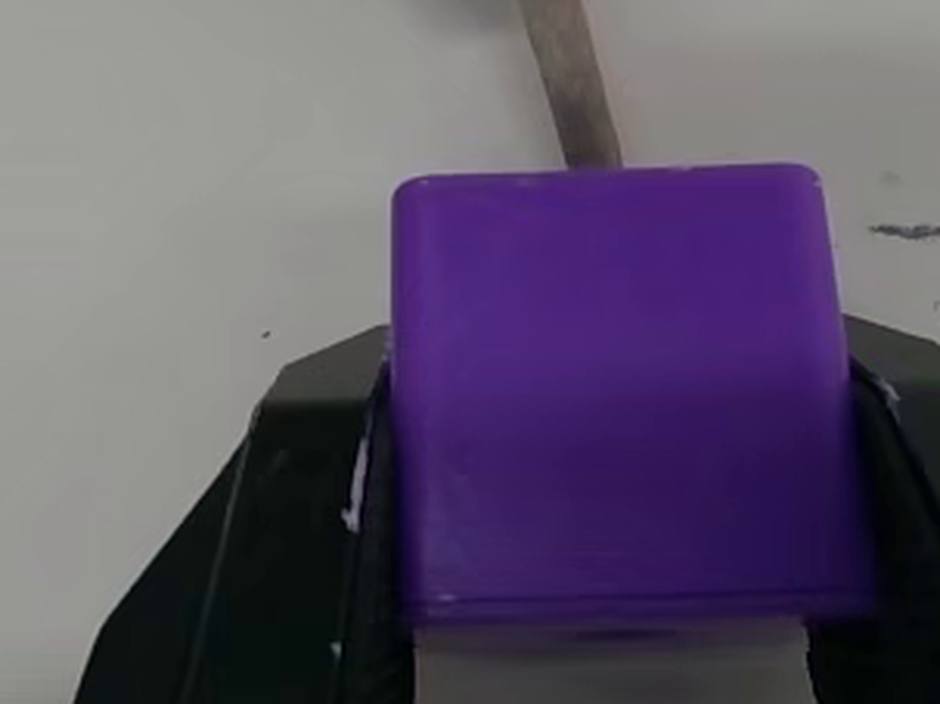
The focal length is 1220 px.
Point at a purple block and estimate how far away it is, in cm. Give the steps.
Position in the image: (618, 370)
Edges: (395, 406), (845, 388)
Size in the image = √((845 - 395)² + (406 - 388)²) = 450 px
True size ≈ 2.8 cm
Depth = focal length × true size / size in the image = 1220 × 2.8 / 450 = 7.6 cm
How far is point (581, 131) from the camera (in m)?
0.105
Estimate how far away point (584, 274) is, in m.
0.078
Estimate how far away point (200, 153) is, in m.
0.111
